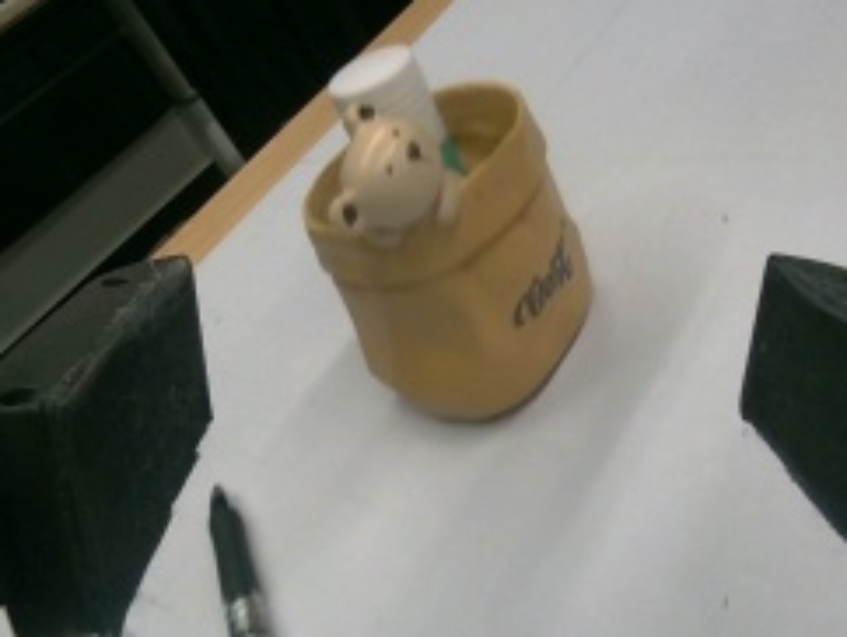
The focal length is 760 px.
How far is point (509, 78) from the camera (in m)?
0.416
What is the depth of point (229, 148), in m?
1.750
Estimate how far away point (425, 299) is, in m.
0.215
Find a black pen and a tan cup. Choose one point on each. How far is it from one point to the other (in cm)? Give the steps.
Black pen: pixel (239, 596), depth ≈ 22.8 cm
Tan cup: pixel (470, 295), depth ≈ 21.5 cm
Gap in the image plane ≈ 11.3 cm
Depth gap = 22.8 - 21.5 = 1.3 cm
Distance = sqrt(gap in the image plane^2 + depth gap^2) = sqrt(11.3^2 + 1.3^2) = 11.4 cm
